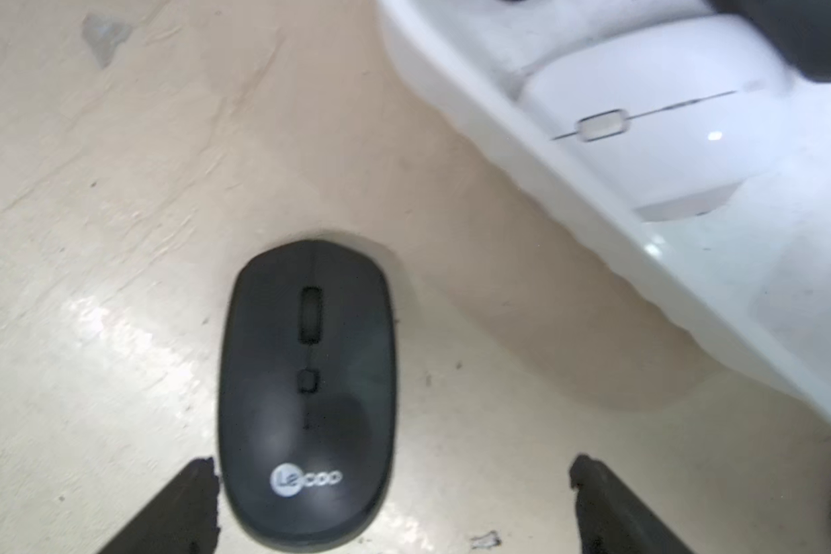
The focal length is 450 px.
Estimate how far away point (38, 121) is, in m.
0.162
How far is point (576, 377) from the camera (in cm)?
18.5
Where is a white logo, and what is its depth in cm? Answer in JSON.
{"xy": [290, 478], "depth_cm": 14.0}
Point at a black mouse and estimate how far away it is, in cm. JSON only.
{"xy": [308, 355], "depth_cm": 14.6}
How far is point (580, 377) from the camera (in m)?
0.185
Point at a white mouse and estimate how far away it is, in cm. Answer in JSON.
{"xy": [666, 103], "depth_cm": 15.6}
